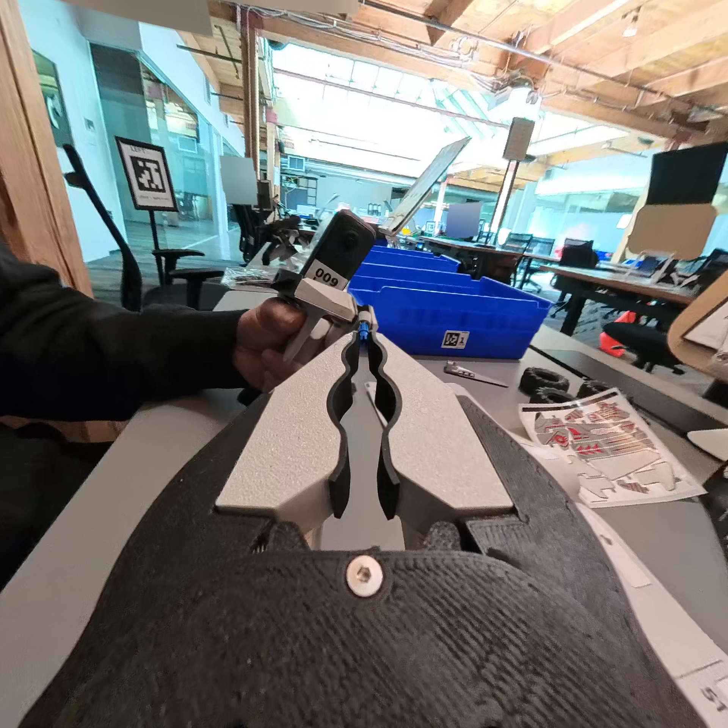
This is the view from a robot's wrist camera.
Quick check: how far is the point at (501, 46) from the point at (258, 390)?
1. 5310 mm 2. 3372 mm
1
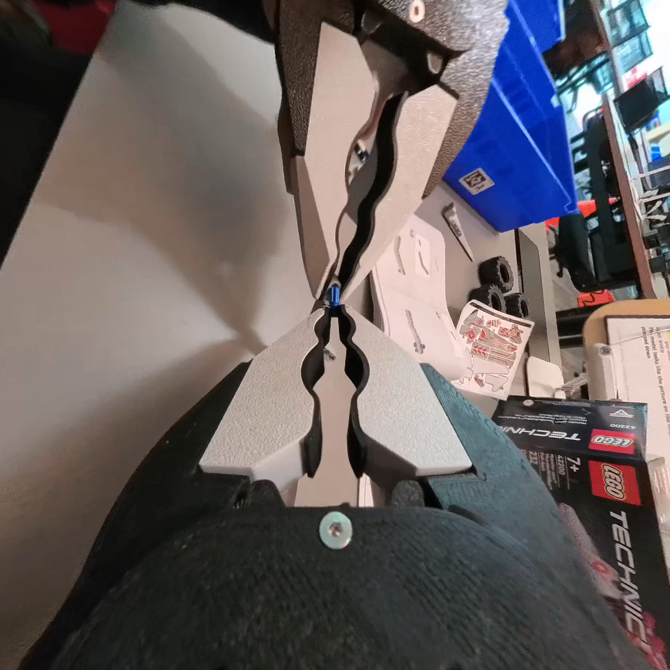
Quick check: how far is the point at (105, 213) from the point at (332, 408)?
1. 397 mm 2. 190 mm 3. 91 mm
2
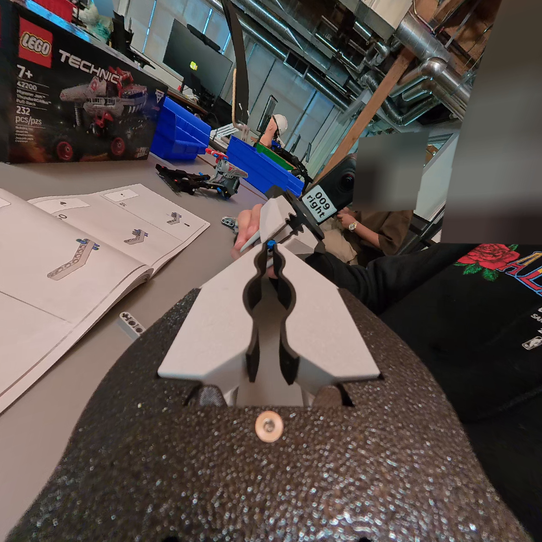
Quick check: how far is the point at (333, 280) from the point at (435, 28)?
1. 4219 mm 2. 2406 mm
1
